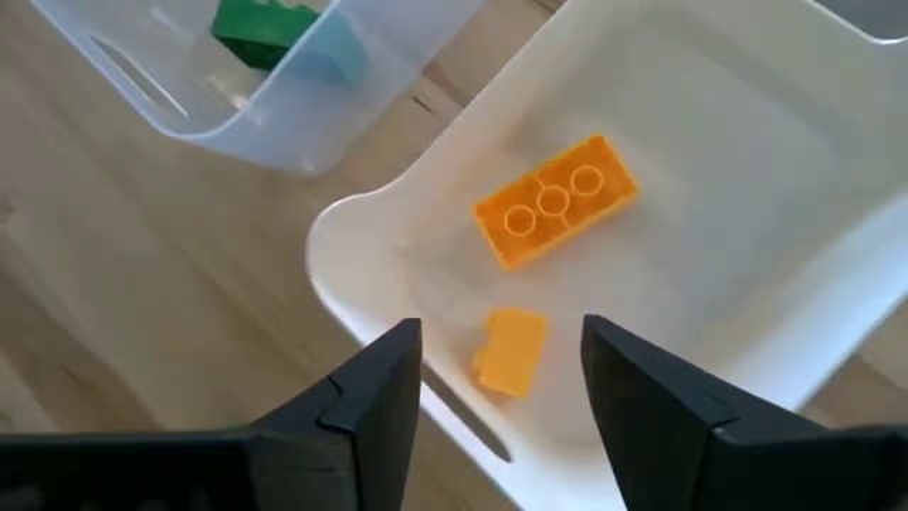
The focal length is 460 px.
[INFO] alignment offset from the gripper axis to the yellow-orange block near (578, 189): Right: 3.8 cm; up: 1.4 cm.
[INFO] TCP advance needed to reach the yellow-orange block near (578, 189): 9.6 cm.
